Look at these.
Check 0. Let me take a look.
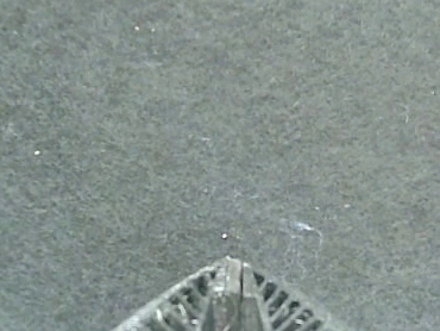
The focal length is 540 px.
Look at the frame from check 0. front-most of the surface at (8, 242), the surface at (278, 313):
The surface at (278, 313).
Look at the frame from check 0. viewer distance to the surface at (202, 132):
14.8 centimetres.
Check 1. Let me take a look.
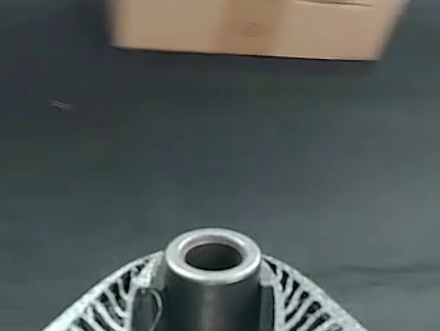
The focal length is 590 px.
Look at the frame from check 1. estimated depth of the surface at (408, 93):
51.5 centimetres.
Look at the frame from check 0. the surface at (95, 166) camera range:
15.4 centimetres.
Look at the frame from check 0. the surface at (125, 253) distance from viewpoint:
14.8 centimetres.
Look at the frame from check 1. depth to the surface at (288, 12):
48.4 centimetres.
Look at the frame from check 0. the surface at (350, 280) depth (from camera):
13.9 centimetres.
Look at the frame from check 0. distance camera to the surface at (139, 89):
15.2 centimetres.
